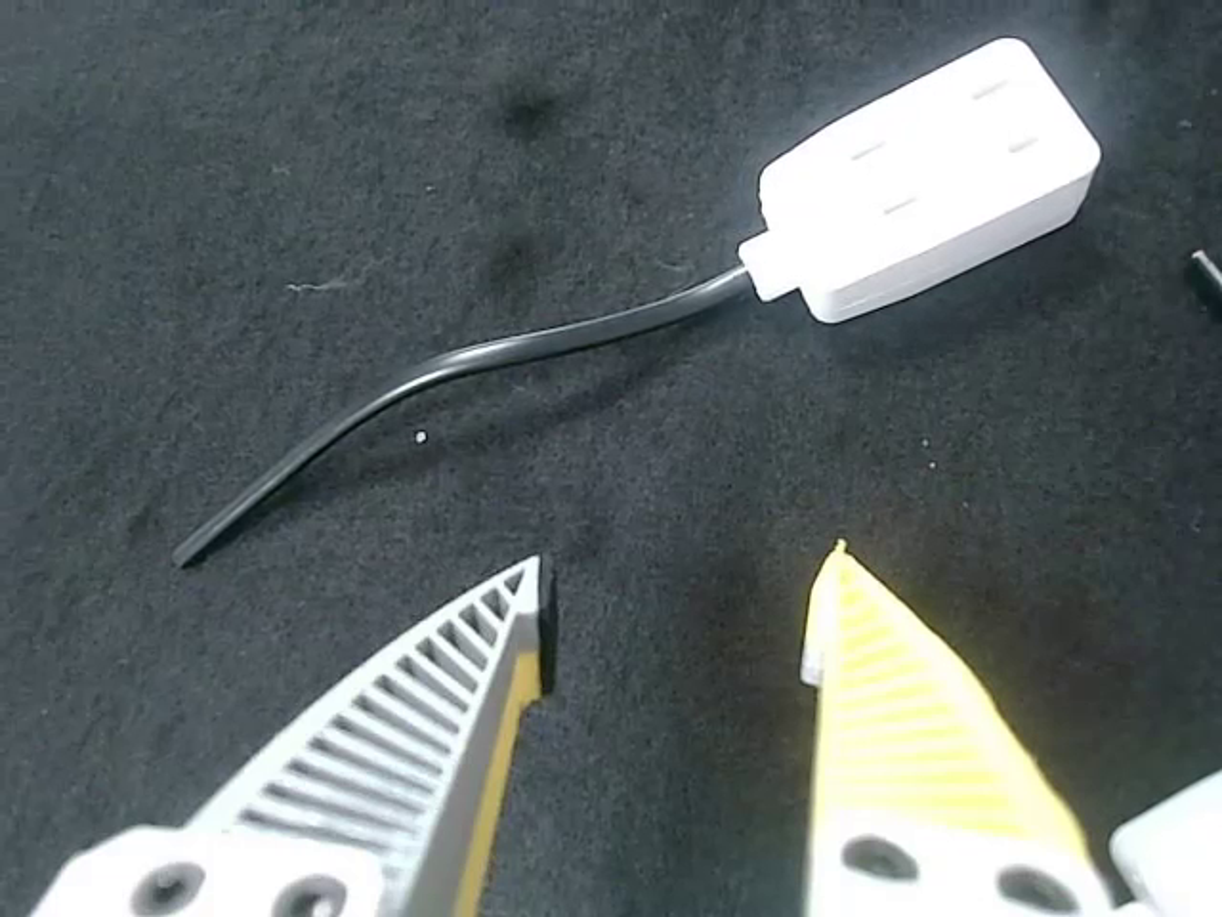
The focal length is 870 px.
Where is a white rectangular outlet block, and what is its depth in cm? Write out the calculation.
Location: (927, 176)
Edge pixels: (871, 104), (955, 273)
Apparent size = √((955 - 871)² + (273 - 104)²) = 189 px
Real size ≈ 3.3 cm
Distance from the camera = focal length × real size / apparent size = 870 × 3.3 / 189 = 15.2 cm
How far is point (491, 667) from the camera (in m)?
0.104
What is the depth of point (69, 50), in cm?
23.6
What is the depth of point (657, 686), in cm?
15.4
